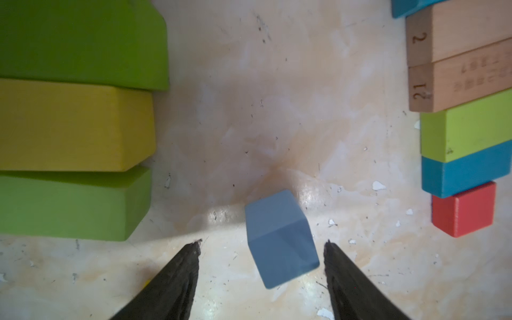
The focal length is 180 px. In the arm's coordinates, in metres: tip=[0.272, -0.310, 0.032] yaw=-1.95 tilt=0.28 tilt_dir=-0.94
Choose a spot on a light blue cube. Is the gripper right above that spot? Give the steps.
Light blue cube: pixel (280, 238)
Going straight down, the gripper lands at: (258, 254)
Offset right in the picture ≈ 0.010 m
Offset up in the picture ≈ 0.016 m
Picture right, in the arm's axes = (cos(yaw), sin(yaw)) = (cos(-1.95), sin(-1.95)) = (-0.370, -0.929)
Picture up, in the arm's axes = (-sin(yaw), cos(yaw)) = (0.929, -0.370)
Move = offset right * picture right + offset up * picture up = 0.010 * (-0.370, -0.929) + 0.016 * (0.929, -0.370) = (0.011, -0.015) m
New position = tip + move = (0.272, -0.310) + (0.011, -0.015) = (0.283, -0.325) m
Distance to move = sqrt(0.011^2 + (-0.015)^2) = 0.019 m
Lined up (within 0.02 m)? 0.019 < 0.02, so yes
